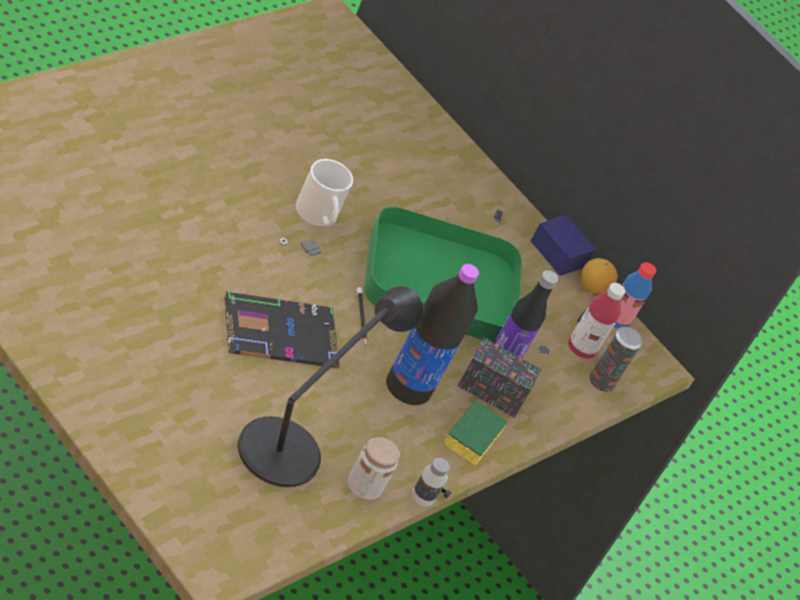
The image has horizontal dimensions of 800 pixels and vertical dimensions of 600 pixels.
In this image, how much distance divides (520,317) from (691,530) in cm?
142.8

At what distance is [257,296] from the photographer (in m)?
3.823

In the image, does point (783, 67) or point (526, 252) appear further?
point (526, 252)

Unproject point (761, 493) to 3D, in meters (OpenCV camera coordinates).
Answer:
(0.891, 0.477, 5.239)

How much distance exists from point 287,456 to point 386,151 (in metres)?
0.872

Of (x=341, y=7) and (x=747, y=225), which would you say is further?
(x=341, y=7)

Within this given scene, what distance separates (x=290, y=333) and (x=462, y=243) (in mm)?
483

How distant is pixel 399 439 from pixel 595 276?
617mm

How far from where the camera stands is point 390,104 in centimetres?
433.4

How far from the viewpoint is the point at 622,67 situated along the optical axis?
4134 mm

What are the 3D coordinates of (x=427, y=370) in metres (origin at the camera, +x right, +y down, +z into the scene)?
(0.048, 0.123, 3.719)

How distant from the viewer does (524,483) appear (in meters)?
4.703

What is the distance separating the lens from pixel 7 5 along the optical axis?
5.509 meters

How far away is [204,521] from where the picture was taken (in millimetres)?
3453

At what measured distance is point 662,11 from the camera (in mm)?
4019

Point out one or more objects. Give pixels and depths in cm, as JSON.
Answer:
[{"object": "bottle", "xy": [527, 317], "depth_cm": 382.6}, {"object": "box", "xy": [499, 377], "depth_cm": 380.5}]

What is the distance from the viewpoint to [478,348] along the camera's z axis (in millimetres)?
3821

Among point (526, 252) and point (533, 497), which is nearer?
point (526, 252)
